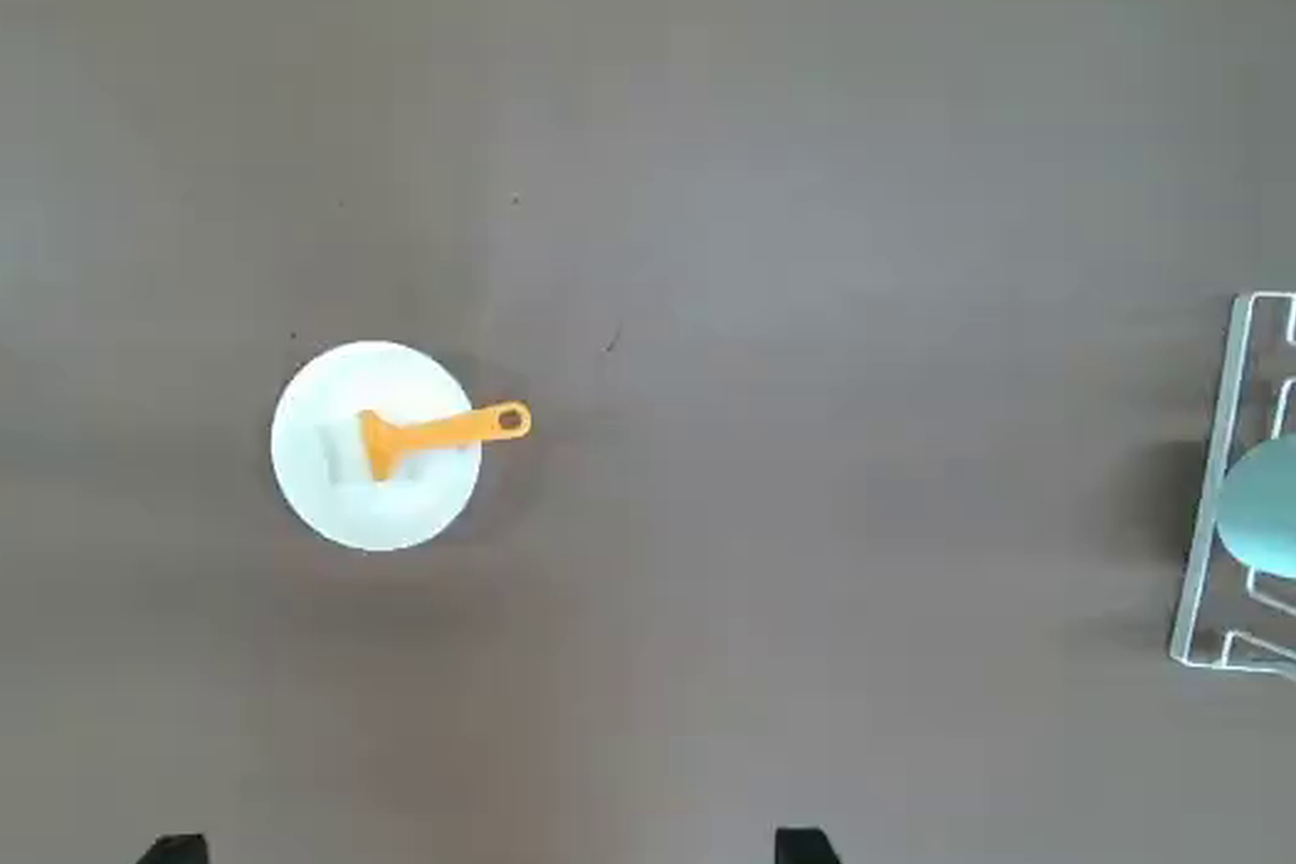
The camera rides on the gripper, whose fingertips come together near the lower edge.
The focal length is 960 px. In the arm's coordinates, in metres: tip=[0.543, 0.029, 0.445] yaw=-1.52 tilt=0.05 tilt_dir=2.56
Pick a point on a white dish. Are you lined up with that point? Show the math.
White dish: pixel (354, 507)
Where the gripper would land: (564, 478)
Error right in the image ≈ -0.126 m
Error up in the image ≈ -0.013 m
Image right, in the arm's axes = (cos(yaw), sin(yaw)) = (cos(-1.52), sin(-1.52)) = (0.051, -0.999)
Image up, in the arm's axes = (-sin(yaw), cos(yaw)) = (0.999, 0.051)
Move = error right · image right + error up · image up = -0.126 · (0.051, -0.999) + (-0.013) · (0.999, 0.051) = (-0.019, 0.125) m
Goal = tip + move = (0.543, 0.029) + (-0.019, 0.125) = (0.524, 0.154) m
Distance to move = √((-0.019)² + 0.125²) = 0.126 m
Lined up (within 0.02 m)? 0.126 ≥ 0.02, so no
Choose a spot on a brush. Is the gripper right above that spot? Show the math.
Brush: pixel (445, 430)
Where the gripper would land: (564, 478)
Error right in the image ≈ -0.067 m
Error up in the image ≈ 0.033 m
Image right, in the arm's axes = (cos(yaw), sin(yaw)) = (cos(-1.52), sin(-1.52)) = (0.051, -0.999)
Image up, in the arm's axes = (-sin(yaw), cos(yaw)) = (0.999, 0.051)
Move = error right · image right + error up · image up = -0.067 · (0.051, -0.999) + 0.033 · (0.999, 0.051) = (0.030, 0.069) m
Goal = tip + move = (0.543, 0.029) + (0.030, 0.069) = (0.573, 0.098) m
Distance to move = √(0.030² + 0.069²) = 0.075 m
Lined up (within 0.02 m)? 0.075 ≥ 0.02, so no
